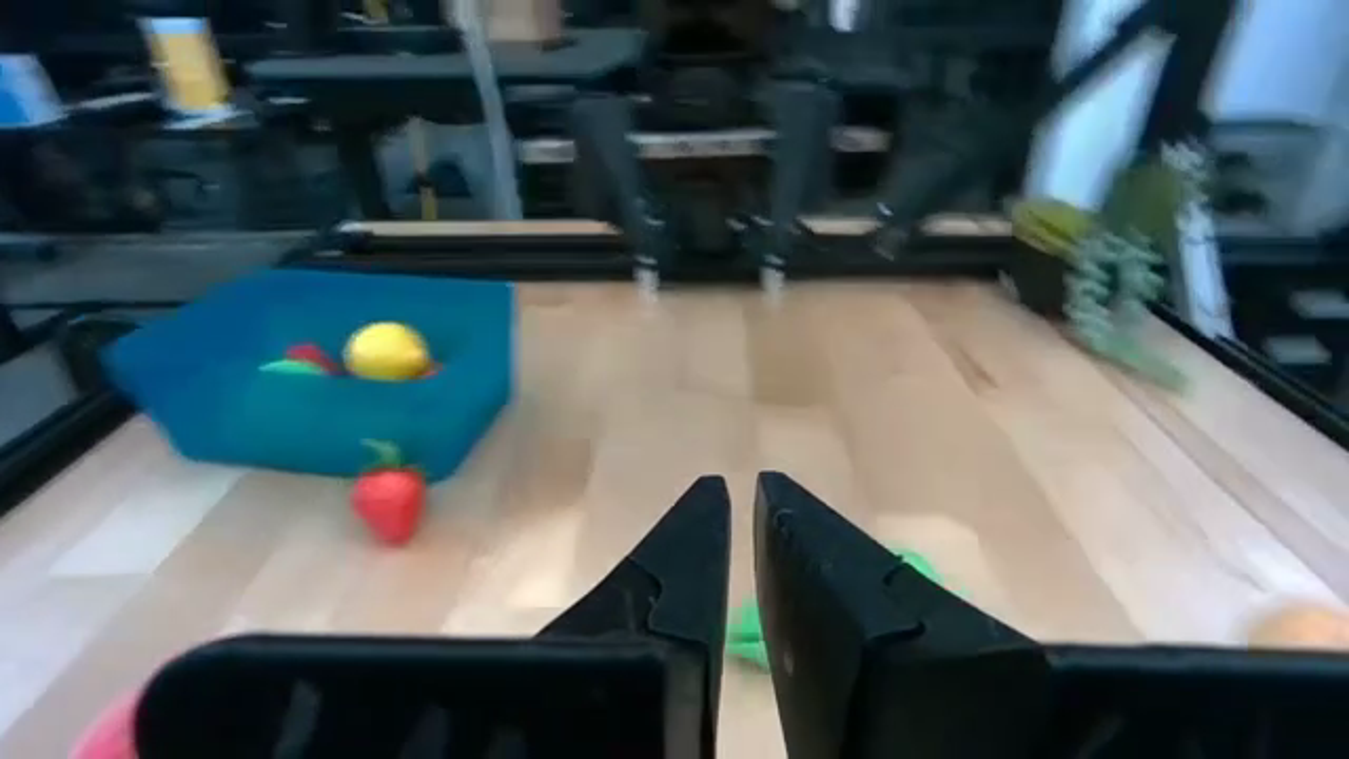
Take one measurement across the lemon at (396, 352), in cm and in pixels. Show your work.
True size ≈ 4.9 cm
Endpoints: (344, 352), (428, 352)
Size in the image = 428 − 344 = 84 px
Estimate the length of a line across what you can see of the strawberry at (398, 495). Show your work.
True size ≈ 3.2 cm
Endpoints: (354, 486), (424, 501)
Size in the image = √((424 − 354)² + (501 − 486)²) = 72 px
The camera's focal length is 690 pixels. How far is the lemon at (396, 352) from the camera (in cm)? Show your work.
Depth = focal length × true size / size in the image = 690 × 4.9 / 84 = 40.3 cm
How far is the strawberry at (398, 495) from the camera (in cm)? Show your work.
Depth = focal length × true size / size in the image = 690 × 3.2 / 72 = 30.7 cm
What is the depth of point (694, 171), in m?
0.340
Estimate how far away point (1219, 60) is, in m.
0.491
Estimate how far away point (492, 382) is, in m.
0.390
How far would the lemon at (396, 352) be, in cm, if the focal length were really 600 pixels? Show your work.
Depth = focal length × true size / size in the image = 600 × 4.9 / 84 = 35.0 cm
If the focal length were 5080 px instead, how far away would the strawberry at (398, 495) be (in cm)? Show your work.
Depth = focal length × true size / size in the image = 5080 × 3.2 / 72 = 225.8 cm
